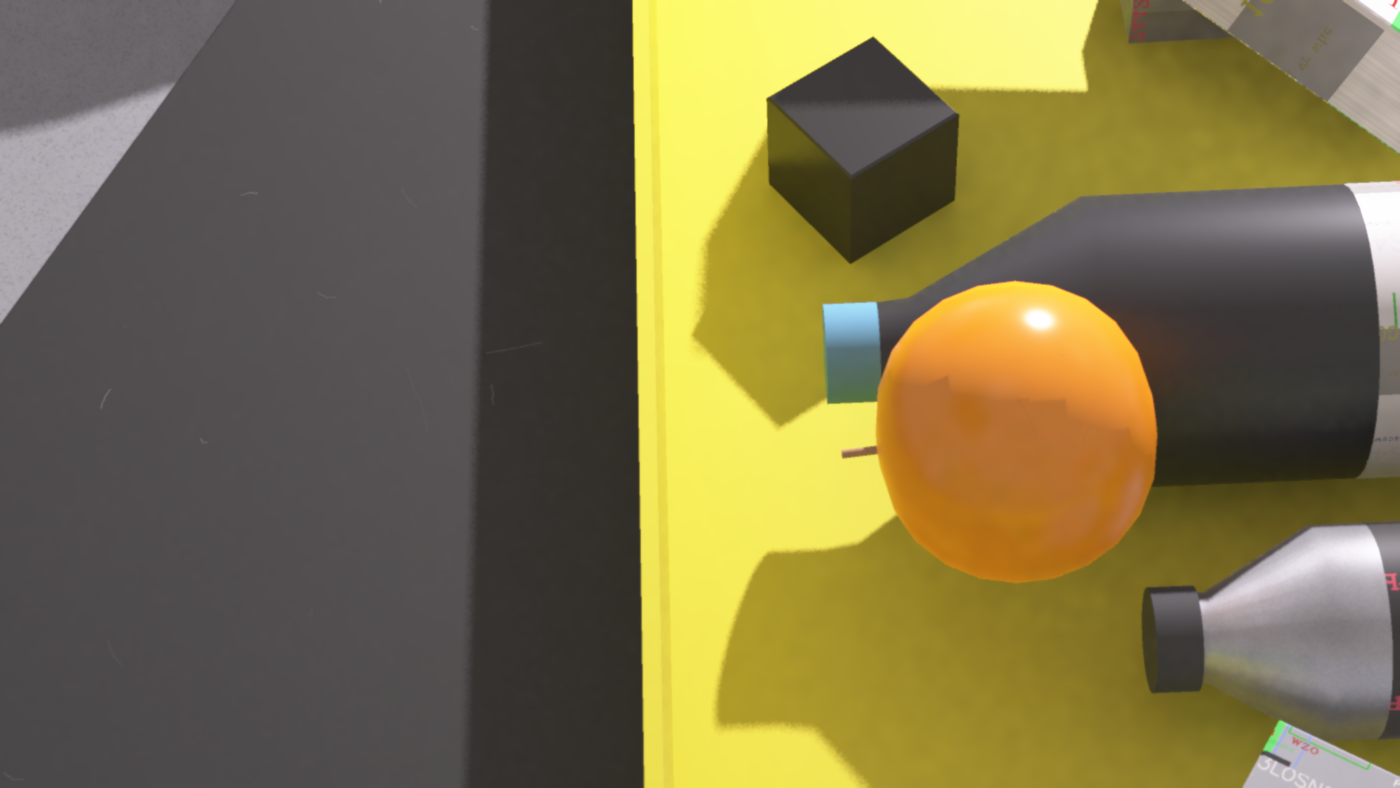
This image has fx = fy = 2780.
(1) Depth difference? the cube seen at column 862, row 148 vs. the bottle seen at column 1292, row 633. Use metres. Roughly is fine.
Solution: 0.12 meters.
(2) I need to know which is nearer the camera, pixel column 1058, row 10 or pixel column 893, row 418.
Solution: Pixel column 893, row 418.
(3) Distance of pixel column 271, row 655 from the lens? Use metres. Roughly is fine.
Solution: 0.84 meters.
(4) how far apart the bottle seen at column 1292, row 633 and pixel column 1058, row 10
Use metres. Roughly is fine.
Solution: 0.29 meters.
